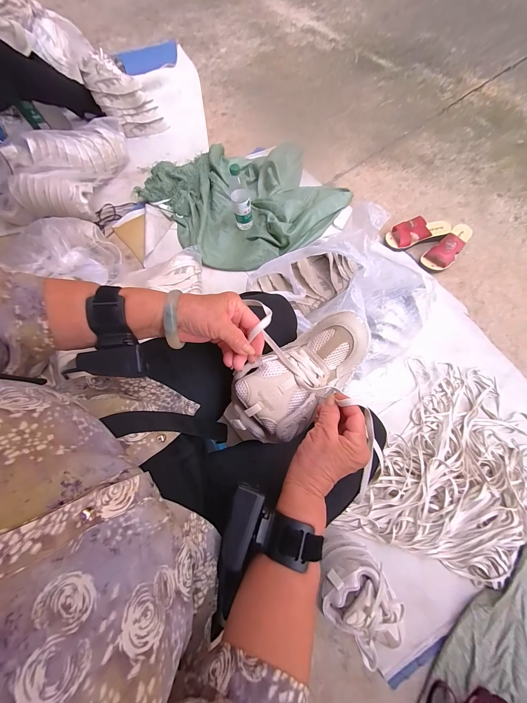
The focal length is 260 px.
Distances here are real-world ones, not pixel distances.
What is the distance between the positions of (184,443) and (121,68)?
64.35 inches

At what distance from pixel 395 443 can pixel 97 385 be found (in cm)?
71.4

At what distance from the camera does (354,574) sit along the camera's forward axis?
488 millimetres

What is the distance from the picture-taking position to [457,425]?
726mm

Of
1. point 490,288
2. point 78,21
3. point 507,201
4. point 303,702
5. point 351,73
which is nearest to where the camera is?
point 303,702

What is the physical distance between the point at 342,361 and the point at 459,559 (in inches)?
25.68

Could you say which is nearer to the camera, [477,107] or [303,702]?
[303,702]

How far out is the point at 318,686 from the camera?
1.910ft

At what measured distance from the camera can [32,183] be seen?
975 millimetres

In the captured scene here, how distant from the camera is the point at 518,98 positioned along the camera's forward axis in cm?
123.9

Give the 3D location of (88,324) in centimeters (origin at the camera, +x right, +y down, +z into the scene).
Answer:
(-17.9, -2.8, 27.1)

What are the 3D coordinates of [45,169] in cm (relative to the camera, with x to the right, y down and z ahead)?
(-81.0, -67.5, 97.9)

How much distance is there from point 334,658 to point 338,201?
131.9 centimetres

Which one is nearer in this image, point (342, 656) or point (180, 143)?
point (342, 656)

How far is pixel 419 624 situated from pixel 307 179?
1.380 metres

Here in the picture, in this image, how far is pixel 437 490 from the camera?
0.656m

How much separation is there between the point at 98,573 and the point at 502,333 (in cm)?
110.6

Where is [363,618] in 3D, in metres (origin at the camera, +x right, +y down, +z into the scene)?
(0.174, 0.467, 0.461)

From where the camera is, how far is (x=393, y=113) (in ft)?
4.009

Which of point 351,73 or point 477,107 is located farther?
point 351,73

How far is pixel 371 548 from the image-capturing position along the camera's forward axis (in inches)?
25.04

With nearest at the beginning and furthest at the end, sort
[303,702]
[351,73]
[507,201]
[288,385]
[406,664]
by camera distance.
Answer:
[303,702] → [288,385] → [406,664] → [507,201] → [351,73]

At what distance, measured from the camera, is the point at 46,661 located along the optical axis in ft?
0.428
